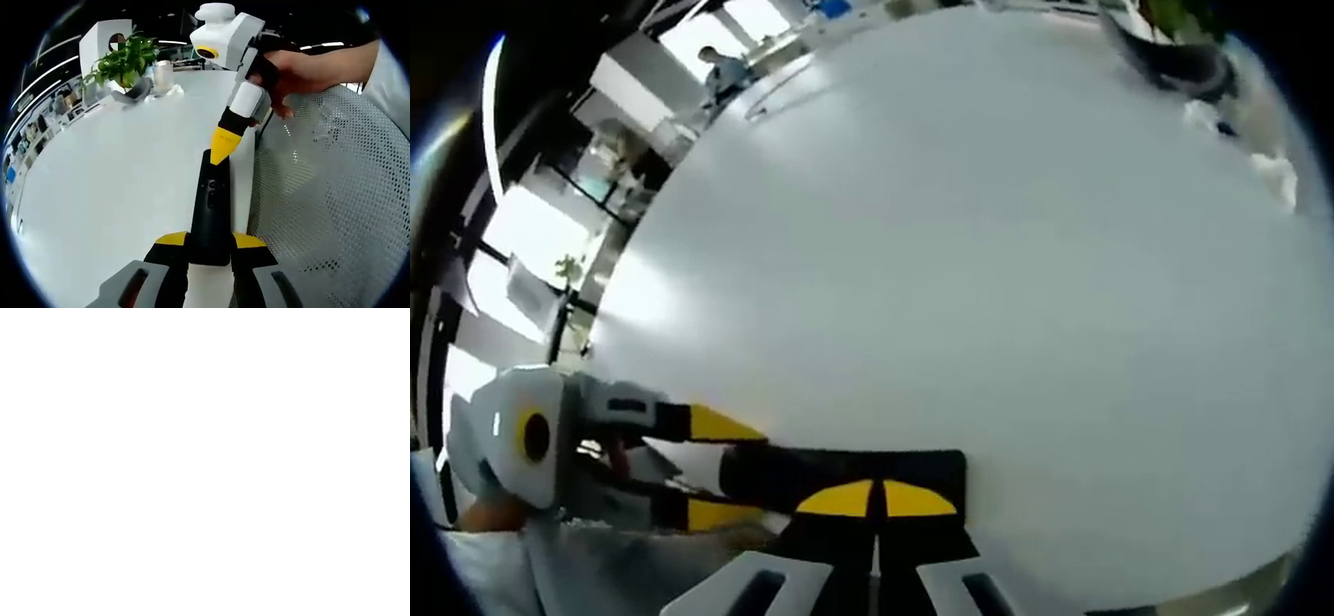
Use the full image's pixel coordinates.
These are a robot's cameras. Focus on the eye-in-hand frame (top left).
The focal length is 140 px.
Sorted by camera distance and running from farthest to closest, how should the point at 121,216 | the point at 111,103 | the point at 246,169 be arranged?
the point at 111,103, the point at 246,169, the point at 121,216

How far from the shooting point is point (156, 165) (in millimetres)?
191

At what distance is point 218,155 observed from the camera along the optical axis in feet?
0.470

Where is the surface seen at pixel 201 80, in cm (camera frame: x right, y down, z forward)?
(-6.0, -46.0, 63.7)

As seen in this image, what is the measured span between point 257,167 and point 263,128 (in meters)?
0.086

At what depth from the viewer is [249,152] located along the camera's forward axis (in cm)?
20.6

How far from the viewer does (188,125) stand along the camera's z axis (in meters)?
0.269

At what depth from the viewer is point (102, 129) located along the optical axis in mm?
300

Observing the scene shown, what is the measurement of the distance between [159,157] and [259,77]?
0.177m

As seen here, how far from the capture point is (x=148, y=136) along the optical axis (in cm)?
24.8

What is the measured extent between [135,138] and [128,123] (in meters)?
0.104

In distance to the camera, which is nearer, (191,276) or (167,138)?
(191,276)

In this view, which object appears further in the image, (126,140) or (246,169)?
(126,140)

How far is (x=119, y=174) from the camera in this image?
0.586 ft

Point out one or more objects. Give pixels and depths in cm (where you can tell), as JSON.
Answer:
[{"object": "white table", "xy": [116, 174], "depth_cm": 17.9}, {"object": "potted plant", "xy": [125, 61]}, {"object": "long black remote control", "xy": [210, 205], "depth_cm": 12.9}, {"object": "cup", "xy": [163, 73], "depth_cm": 40.7}]

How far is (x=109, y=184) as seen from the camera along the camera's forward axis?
16.4 cm

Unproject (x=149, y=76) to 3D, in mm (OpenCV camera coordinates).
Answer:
(-267, -376, 439)

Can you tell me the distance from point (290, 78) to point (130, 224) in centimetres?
23.9
